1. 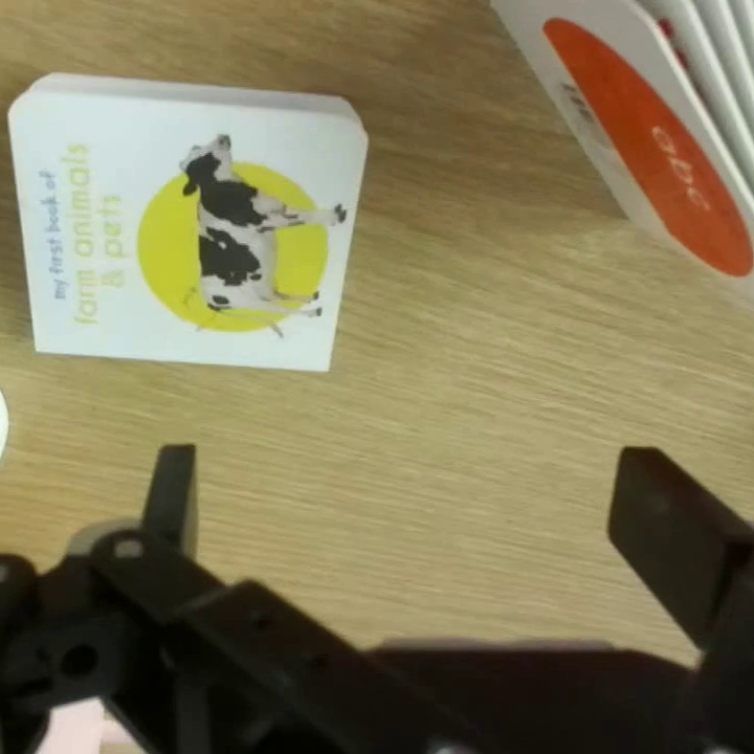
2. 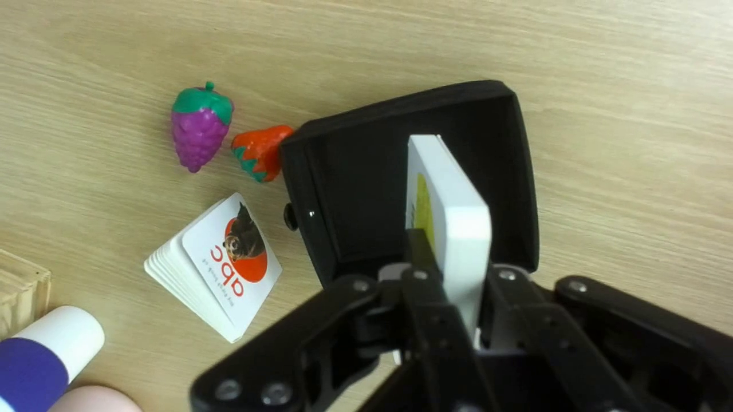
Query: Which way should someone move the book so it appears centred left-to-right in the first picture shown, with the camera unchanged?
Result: right
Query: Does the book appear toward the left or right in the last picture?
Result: left
